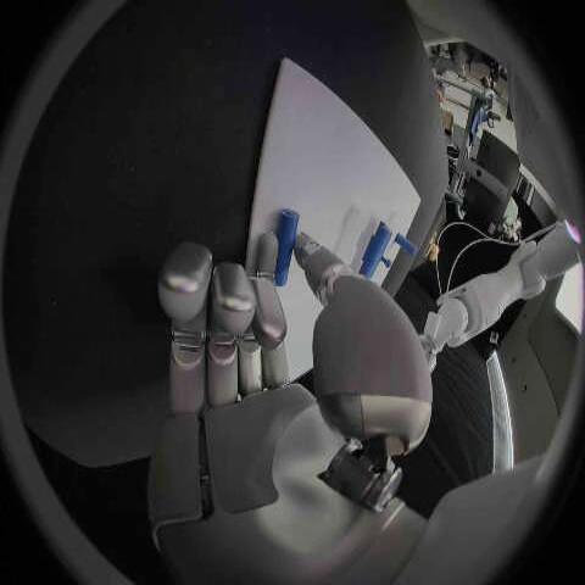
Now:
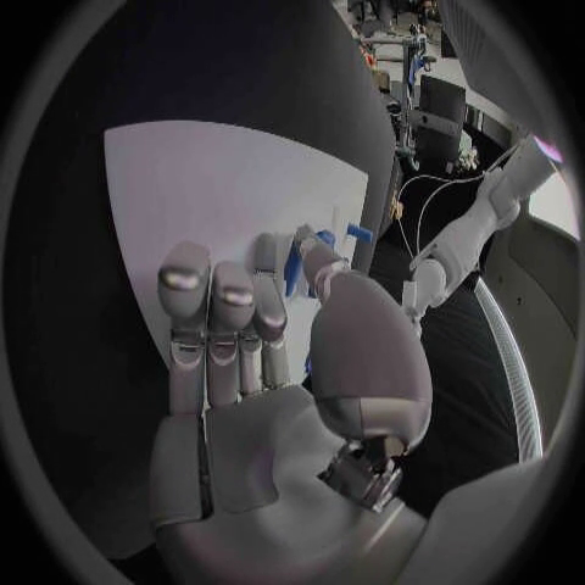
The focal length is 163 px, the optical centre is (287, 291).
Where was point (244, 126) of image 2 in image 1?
[357, 111]
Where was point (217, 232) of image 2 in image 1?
[323, 174]
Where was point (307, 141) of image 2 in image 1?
[389, 146]
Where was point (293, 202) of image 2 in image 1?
[369, 187]
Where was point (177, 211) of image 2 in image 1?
[306, 140]
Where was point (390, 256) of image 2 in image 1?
[416, 294]
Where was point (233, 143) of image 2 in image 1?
[349, 119]
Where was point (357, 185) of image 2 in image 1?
[411, 203]
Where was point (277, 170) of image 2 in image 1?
[367, 155]
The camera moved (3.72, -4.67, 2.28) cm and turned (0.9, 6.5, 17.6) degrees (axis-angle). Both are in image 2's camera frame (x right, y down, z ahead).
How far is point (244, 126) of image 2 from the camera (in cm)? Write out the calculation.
Same point in image 1: (357, 111)
Lens distortion: too large to triangulate
Depth by eye ≈ 8.4 cm
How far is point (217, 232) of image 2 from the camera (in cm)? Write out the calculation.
Same point in image 1: (323, 174)
Lens distortion: too large to triangulate
Depth by eye ≈ 9.8 cm
